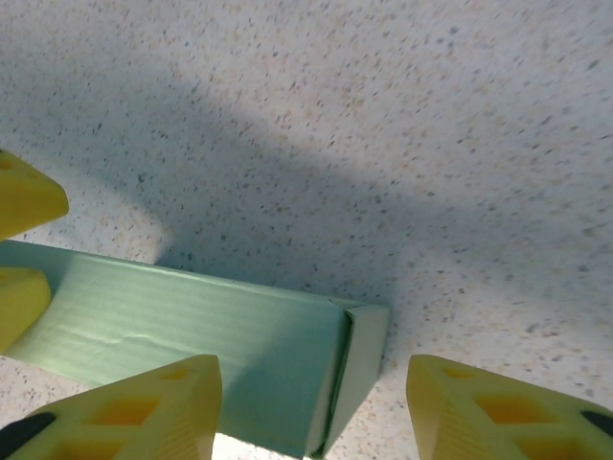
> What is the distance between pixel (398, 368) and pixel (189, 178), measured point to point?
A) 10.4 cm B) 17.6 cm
B
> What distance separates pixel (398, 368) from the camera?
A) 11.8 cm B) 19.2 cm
B
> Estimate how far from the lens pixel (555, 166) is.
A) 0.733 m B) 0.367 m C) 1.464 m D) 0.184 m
D
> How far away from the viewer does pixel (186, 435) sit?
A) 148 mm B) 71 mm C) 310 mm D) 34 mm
B
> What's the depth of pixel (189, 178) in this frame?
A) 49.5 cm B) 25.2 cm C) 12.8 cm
B
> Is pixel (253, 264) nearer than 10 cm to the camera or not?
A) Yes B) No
B
